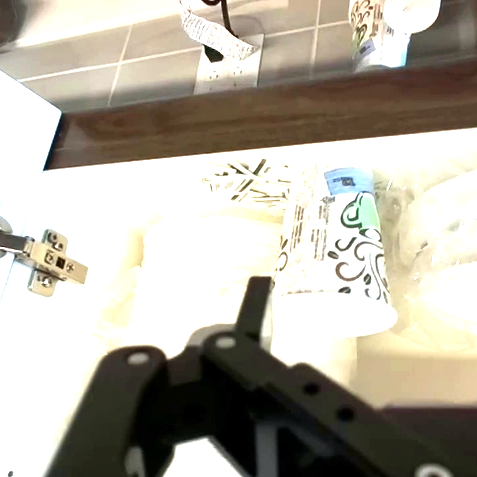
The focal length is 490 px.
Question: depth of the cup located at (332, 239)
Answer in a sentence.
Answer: In this image, the depth of the cup located at (332, 239) is roughly 30.3 cm.

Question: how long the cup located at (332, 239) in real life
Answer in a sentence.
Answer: The longest measurement of the cup located at (332, 239) is around 12.8 cm.

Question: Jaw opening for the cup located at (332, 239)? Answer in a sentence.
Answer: For the cup located at (332, 239), the width is 6.7 cm.

